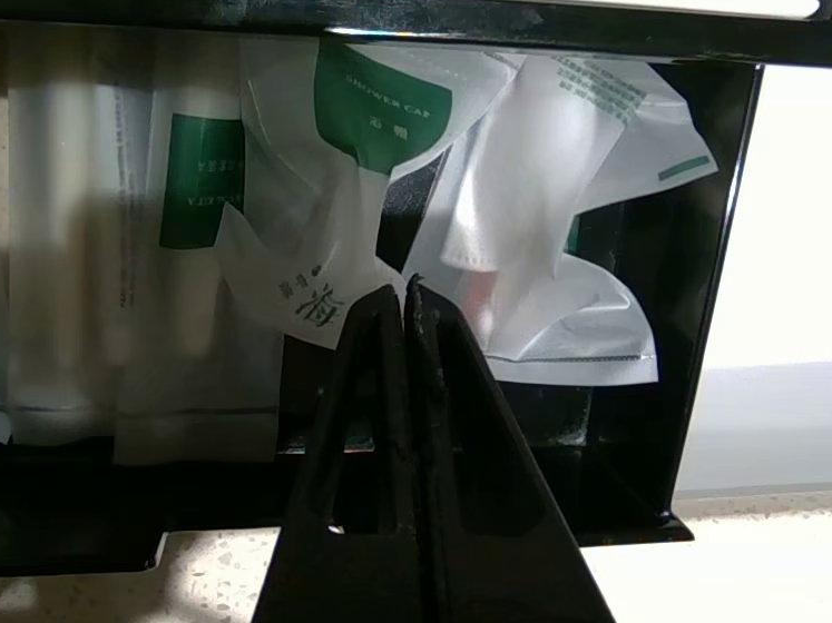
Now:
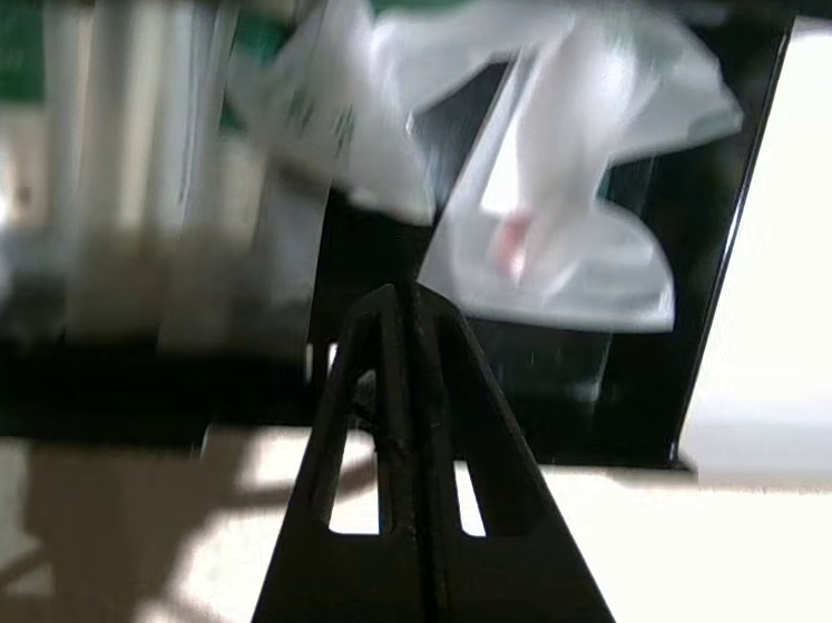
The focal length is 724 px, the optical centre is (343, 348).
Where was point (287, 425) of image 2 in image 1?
[254, 527]
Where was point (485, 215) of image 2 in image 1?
[445, 268]
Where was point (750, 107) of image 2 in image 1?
[724, 143]
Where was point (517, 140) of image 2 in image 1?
[474, 192]
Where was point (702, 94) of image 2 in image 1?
[672, 136]
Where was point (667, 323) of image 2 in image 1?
[651, 373]
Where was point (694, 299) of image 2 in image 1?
[680, 344]
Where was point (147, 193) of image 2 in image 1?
[76, 284]
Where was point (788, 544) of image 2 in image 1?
[793, 566]
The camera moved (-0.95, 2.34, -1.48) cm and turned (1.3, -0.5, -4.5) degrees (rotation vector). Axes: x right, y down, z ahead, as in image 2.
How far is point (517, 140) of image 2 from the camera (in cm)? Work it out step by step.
Same point in image 1: (474, 192)
Lens distortion: small
Without the rotation = (474, 192) rotated by (-1.3, 0.5, 4.5) degrees = (491, 220)
Parallax in y = 220 - 140 = 80 px
Pixels from centre = 220 - 348 = -128 px
Depth = (focal length * move down - pixels from centre * move ahead) / parallax = (724 * 2.34 - (-128) * (-1.48)) / 80 = (1694.16 - 189.44) / 80 = 1504.72 / 80 = 18.8 cm
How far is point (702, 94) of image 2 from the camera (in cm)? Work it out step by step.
Same point in image 1: (672, 136)
Lens distortion: small
Without the rotation = (672, 136) rotated by (-1.3, 0.5, 4.5) degrees = (693, 179)
Parallax in y = 179 - 94 = 85 px
Pixels from centre = 179 - 348 = -169 px
Depth = (focal length * move down - pixels from centre * move ahead) / parallax = (724 * 2.34 - (-169) * (-1.48)) / 85 = (1694.16 - 250.12) / 85 = 1444.04 / 85 = 17.0 cm
